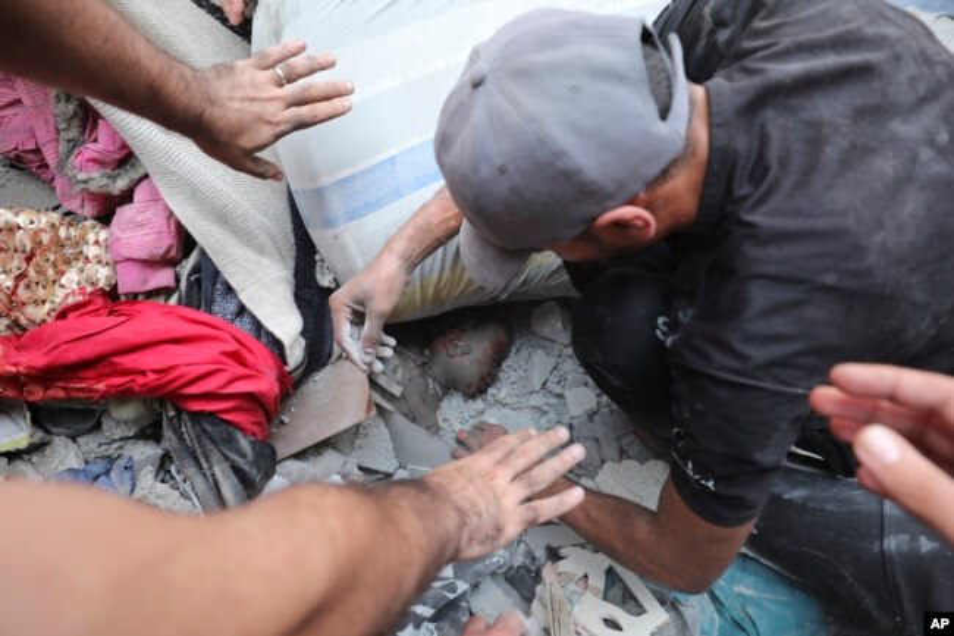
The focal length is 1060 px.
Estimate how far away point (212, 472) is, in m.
1.19
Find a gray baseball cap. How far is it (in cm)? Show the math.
Pixel: (552, 132)
Edges: (461, 256), (643, 21)
Span in the image = √((643 - 461)² + (256 - 21)²) = 297 px
Real span ≈ 25.0 cm
Depth = focal length · real span / span in the image = 1060 · 25.0 / 297 = 89.2 cm
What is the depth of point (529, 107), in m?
0.88
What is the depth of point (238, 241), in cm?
124.8
